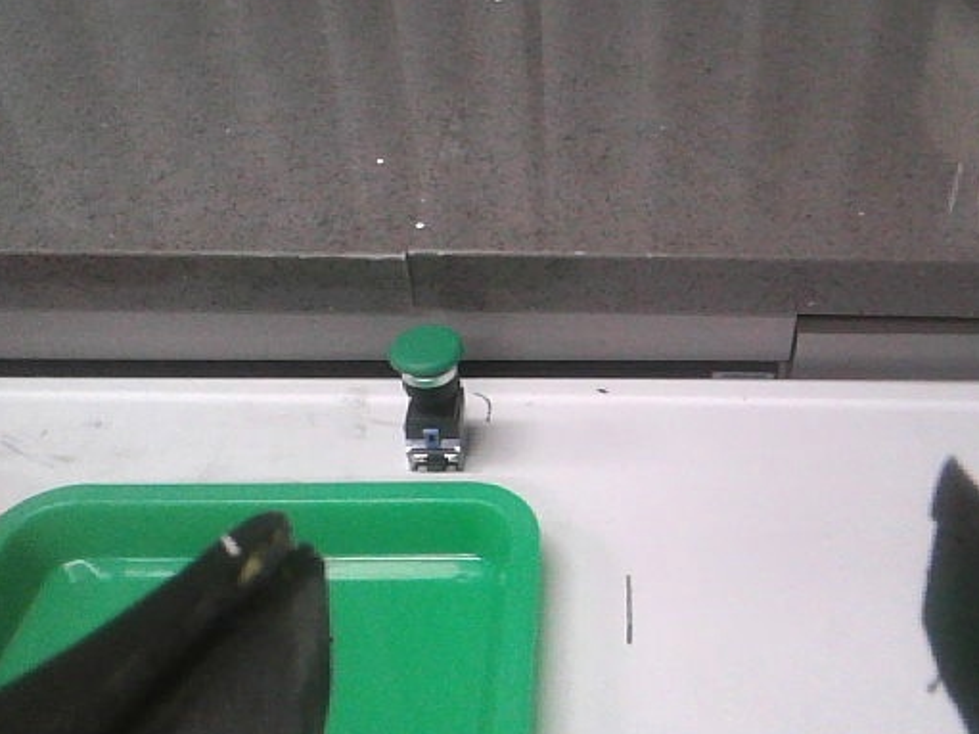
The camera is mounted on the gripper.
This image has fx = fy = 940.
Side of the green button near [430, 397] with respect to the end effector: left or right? left
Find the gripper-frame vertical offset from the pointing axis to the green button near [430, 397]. down 143 mm
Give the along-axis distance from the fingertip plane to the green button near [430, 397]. 350 mm
